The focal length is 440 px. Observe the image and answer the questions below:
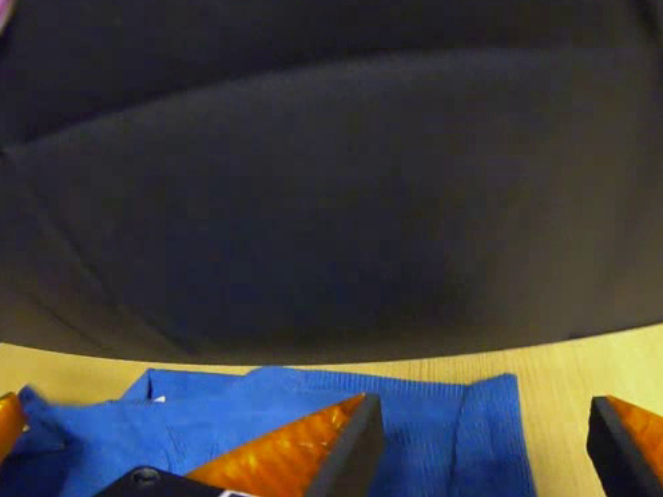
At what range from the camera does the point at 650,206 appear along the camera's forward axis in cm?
16.0

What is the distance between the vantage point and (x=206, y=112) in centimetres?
17.3

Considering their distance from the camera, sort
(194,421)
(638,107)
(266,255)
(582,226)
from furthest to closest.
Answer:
(194,421) > (266,255) > (582,226) > (638,107)

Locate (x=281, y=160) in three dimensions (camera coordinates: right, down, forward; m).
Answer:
(-0.023, -0.043, 0.184)

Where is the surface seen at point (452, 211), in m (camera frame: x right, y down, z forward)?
(0.054, -0.019, 0.186)

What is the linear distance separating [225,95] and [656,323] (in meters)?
0.295

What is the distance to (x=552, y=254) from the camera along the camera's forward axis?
0.632ft

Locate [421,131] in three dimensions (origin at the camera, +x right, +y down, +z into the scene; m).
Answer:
(0.034, -0.053, 0.161)

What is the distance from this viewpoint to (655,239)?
0.172 m

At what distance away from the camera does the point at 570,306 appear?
0.217m

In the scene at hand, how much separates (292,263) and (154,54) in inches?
5.44

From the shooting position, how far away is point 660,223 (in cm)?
16.4

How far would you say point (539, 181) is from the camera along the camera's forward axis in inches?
6.50

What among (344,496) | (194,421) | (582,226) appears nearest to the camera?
(344,496)

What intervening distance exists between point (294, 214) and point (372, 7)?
11.1cm

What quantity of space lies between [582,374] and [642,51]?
205 mm

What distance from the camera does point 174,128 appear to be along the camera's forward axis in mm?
182

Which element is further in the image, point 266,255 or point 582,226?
point 266,255

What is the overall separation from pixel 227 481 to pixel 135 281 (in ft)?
0.687

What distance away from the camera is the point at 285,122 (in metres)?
0.170

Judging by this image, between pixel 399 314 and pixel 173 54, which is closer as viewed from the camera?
pixel 173 54

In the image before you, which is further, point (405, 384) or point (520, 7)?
point (405, 384)

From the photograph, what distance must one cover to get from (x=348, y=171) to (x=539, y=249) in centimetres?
10.3
